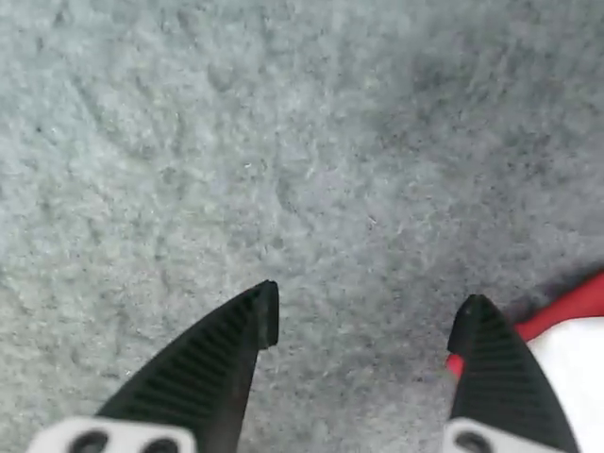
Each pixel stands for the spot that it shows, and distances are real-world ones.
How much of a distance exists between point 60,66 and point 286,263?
115 millimetres

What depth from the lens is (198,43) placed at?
151 mm

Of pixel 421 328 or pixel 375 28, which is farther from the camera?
pixel 421 328

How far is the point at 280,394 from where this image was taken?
0.224m

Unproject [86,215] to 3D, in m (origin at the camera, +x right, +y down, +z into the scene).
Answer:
(-0.090, -0.003, 0.183)

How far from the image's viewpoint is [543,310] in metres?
0.187

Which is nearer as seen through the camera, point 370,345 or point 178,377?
point 178,377

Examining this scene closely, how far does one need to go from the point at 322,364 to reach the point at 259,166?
4.16 inches

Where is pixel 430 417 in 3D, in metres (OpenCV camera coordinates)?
(0.070, 0.102, 0.224)

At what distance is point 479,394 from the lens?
0.085 metres

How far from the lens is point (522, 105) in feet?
0.507

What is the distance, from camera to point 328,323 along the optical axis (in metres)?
0.202

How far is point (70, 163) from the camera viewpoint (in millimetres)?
173

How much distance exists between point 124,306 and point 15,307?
54 millimetres

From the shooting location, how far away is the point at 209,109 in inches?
6.34

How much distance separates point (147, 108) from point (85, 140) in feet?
0.097

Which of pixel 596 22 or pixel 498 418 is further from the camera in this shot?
pixel 596 22
